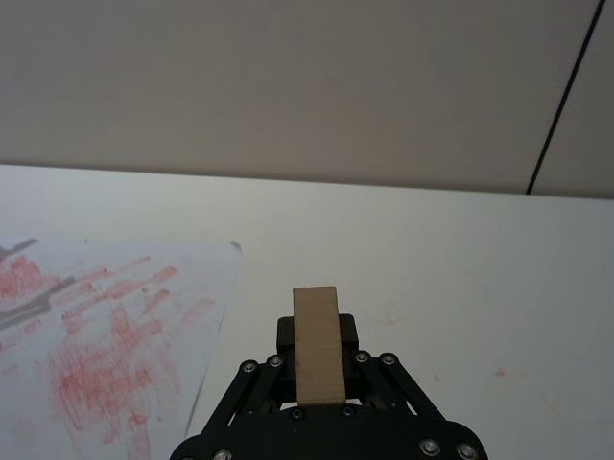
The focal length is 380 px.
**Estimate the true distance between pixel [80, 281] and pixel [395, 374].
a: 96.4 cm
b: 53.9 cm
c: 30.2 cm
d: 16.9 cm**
c

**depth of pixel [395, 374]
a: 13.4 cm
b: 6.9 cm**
a

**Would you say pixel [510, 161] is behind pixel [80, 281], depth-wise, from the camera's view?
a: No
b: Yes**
b

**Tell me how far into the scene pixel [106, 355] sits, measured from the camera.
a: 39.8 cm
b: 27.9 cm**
b

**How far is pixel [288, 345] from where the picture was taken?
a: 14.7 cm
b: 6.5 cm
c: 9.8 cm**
a

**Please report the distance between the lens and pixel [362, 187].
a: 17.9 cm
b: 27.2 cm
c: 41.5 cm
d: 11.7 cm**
c

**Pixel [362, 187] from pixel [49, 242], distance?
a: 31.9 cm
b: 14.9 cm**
a

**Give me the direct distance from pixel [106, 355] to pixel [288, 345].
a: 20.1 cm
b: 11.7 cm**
a

